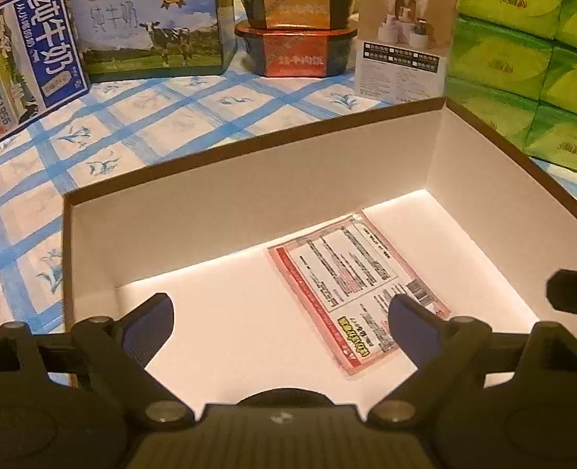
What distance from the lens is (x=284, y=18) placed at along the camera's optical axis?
0.532m

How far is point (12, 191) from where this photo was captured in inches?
16.82

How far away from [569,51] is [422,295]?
352mm

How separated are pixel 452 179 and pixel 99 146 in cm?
44.7

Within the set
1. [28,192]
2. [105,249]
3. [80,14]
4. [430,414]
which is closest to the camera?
[430,414]

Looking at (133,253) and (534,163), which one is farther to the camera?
(133,253)

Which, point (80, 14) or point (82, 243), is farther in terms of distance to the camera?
point (80, 14)

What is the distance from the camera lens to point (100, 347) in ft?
0.268

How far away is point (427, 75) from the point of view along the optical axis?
19.09 inches

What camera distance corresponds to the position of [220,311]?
0.317 m

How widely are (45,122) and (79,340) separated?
0.617m

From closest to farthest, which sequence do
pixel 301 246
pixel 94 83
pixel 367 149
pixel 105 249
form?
pixel 105 249, pixel 367 149, pixel 301 246, pixel 94 83

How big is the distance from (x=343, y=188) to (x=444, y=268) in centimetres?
11.9

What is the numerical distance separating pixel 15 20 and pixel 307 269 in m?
0.582

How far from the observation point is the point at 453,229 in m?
0.372

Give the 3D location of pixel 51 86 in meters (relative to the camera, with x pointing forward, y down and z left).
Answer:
(0.546, -0.247, 0.408)

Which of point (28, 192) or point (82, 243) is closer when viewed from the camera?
point (82, 243)

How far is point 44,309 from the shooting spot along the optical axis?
310 millimetres

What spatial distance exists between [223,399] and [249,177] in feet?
0.559

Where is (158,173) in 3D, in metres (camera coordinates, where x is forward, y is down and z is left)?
(0.266, -0.043, 0.093)

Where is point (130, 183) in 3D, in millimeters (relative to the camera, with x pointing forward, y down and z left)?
(261, -35, 113)

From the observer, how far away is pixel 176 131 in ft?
1.636

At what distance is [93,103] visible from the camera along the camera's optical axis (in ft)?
1.888
